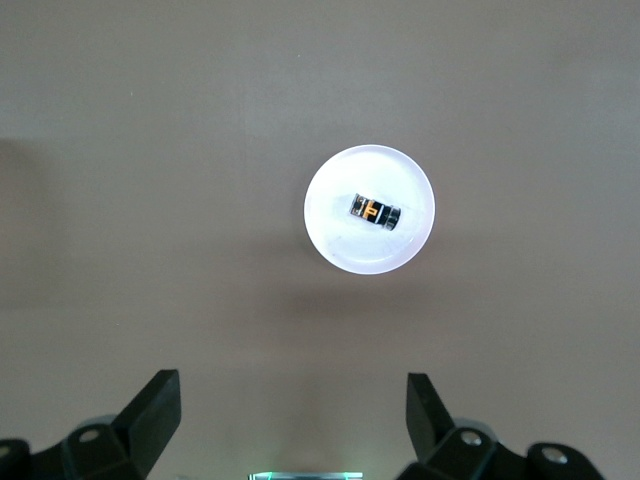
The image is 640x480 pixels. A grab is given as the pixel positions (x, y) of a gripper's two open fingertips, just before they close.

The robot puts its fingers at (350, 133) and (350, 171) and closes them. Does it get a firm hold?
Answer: Yes

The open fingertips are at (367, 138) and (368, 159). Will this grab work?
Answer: Yes

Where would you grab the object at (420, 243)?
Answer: [[335, 278], [343, 241]]

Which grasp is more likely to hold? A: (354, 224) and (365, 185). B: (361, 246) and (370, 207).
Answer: A

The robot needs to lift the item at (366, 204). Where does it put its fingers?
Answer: [[367, 226], [379, 193]]

